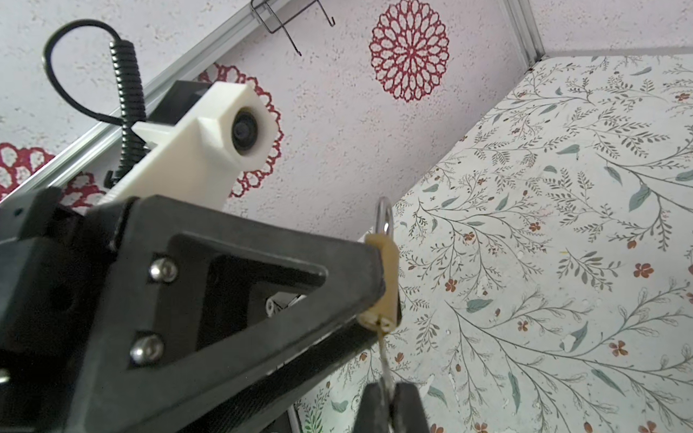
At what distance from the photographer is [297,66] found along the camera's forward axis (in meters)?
0.615

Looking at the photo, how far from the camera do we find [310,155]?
2.206ft

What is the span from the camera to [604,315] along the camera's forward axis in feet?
1.043

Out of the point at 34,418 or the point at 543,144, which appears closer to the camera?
the point at 34,418

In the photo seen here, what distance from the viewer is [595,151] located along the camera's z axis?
44.6 centimetres

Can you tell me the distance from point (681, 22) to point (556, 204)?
343 millimetres

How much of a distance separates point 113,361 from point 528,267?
0.405 metres

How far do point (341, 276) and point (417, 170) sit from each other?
2.209 feet

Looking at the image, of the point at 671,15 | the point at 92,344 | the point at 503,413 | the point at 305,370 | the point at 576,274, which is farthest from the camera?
the point at 671,15

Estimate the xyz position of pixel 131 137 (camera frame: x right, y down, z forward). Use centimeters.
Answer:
(-9.7, -3.5, 17.9)

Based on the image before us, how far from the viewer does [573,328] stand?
32.9 cm

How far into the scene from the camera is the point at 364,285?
0.342ft

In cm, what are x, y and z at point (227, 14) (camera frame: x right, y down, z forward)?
(-17.5, -28.5, 55.8)

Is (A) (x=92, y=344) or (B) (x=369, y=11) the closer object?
(A) (x=92, y=344)

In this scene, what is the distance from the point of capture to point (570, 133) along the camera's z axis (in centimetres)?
49.7

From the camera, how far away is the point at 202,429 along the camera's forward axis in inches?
5.21

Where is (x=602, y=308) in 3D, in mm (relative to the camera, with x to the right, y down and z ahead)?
(245, 82, 322)

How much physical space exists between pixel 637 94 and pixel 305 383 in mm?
582

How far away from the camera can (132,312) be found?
107 mm

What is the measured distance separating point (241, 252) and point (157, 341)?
30mm

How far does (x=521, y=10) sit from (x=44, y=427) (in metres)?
0.854

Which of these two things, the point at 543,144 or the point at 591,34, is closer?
the point at 543,144

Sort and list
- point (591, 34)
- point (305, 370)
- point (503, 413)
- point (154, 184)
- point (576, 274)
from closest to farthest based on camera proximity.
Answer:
point (305, 370), point (154, 184), point (503, 413), point (576, 274), point (591, 34)
